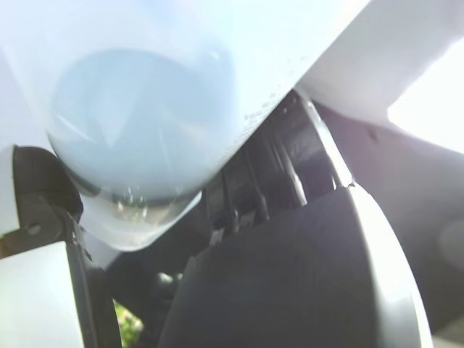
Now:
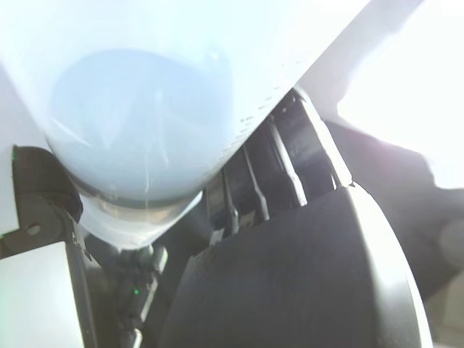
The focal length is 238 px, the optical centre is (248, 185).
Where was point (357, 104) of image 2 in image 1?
[411, 109]
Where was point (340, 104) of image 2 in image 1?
[391, 108]
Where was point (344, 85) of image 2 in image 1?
[398, 89]
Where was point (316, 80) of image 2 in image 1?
[367, 84]
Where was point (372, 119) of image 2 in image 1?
[428, 125]
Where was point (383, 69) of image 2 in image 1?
[444, 73]
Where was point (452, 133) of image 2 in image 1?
out of view
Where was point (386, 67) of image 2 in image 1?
[448, 71]
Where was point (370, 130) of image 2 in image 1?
[424, 135]
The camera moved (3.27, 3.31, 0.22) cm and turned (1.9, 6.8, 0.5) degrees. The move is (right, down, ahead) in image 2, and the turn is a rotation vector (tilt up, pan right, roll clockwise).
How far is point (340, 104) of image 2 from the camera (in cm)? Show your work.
Same point in image 1: (391, 108)
Lens distortion: small
Without the rotation = (391, 108) rotated by (-1.9, -6.8, -0.5) degrees = (353, 120)
Disparity in y = 120 - 104 = 16 px
Pixels from centre = 120 - 185 = -65 px
Depth = (focal length * move down - pixels from centre * move ahead) / disparity = (238 * 3.31 - (-65) * 0.22) / 16 = (787.78 - (-14.3)) / 16 = 802.08 / 16 = 50.1 cm
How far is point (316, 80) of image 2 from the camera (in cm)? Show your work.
Same point in image 1: (367, 84)
Lens distortion: small
Without the rotation = (367, 84) rotated by (-1.9, -6.8, -0.5) degrees = (331, 97)
Disparity in y = 97 - 80 = 17 px
Pixels from centre = 97 - 185 = -88 px
Depth = (focal length * move down - pixels from centre * move ahead) / disparity = (238 * 3.31 - (-88) * 0.22) / 17 = (787.78 - (-19.36)) / 17 = 807.14 / 17 = 47.5 cm
